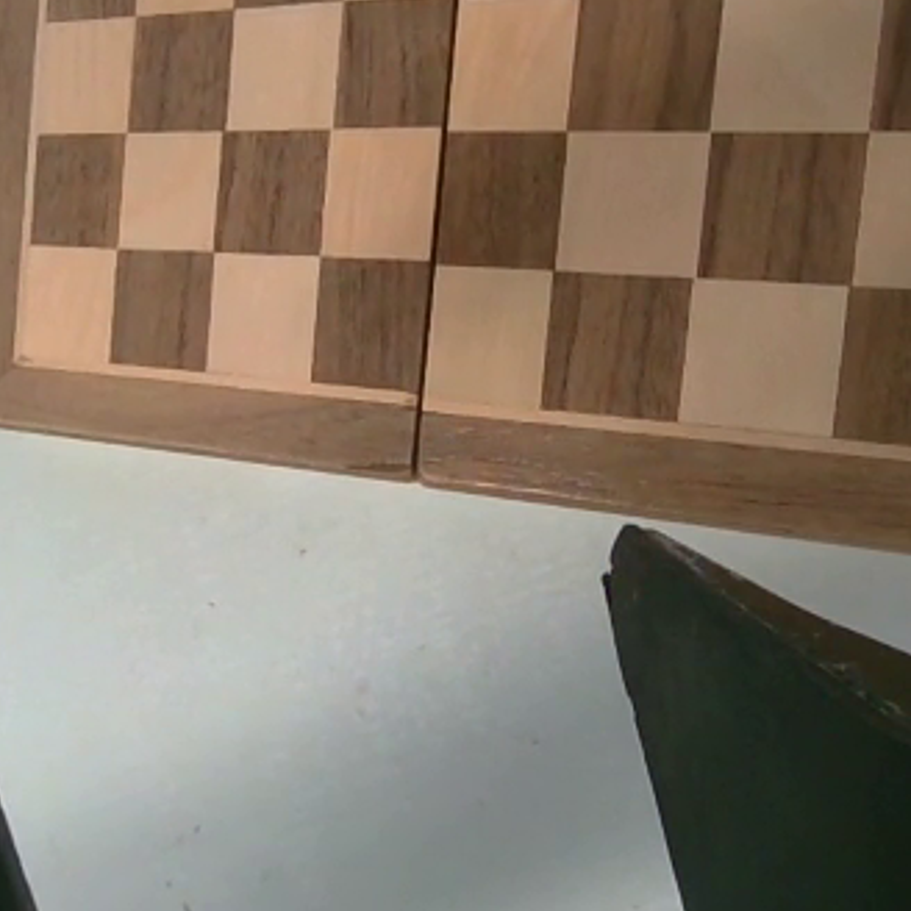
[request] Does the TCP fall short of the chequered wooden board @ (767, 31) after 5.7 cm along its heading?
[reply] yes
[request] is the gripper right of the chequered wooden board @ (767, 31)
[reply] no
